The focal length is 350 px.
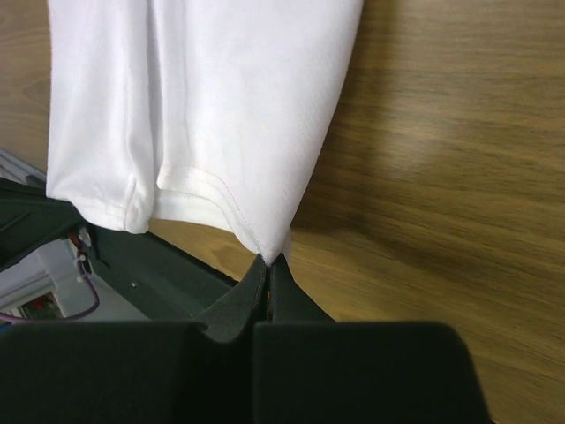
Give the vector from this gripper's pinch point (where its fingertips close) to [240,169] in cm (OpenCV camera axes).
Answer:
(-1.6, -4.2, 2.6)

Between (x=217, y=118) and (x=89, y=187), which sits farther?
(x=89, y=187)

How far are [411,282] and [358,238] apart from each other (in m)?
0.030

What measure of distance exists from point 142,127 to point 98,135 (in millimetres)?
42

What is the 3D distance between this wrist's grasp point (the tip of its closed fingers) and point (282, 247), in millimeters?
7

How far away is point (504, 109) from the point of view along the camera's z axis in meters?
0.105

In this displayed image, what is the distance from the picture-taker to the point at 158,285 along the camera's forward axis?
0.345m

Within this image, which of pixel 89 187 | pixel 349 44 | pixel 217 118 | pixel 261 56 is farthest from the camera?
pixel 89 187

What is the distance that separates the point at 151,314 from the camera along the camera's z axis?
0.394 metres

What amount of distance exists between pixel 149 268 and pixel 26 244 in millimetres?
111

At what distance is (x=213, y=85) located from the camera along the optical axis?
173 millimetres

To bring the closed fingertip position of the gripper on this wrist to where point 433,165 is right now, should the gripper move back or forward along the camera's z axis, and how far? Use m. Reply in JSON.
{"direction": "back", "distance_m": 0.024}

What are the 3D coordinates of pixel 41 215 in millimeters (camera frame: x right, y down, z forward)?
(-173, 1, 243)

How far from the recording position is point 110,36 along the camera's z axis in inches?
7.83

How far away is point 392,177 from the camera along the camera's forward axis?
13.8 centimetres

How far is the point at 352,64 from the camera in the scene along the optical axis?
0.427ft

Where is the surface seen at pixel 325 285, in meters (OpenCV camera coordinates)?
(0.022, 0.039, 0.188)

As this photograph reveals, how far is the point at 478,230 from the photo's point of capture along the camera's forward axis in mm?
124

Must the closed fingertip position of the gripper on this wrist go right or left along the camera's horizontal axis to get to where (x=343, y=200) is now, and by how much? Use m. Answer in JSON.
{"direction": "right", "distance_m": 0.033}

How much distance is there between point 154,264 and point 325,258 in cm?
20.9

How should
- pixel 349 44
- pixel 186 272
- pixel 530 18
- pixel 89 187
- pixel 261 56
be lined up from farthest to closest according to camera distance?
pixel 186 272 > pixel 89 187 > pixel 261 56 > pixel 349 44 > pixel 530 18

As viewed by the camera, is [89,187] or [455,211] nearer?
[455,211]

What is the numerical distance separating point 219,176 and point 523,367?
161mm

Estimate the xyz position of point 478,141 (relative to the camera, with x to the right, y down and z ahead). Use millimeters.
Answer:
(64, -24, 113)

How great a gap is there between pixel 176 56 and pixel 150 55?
0.062 ft

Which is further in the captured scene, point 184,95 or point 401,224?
point 184,95

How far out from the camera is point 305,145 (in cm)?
14.5
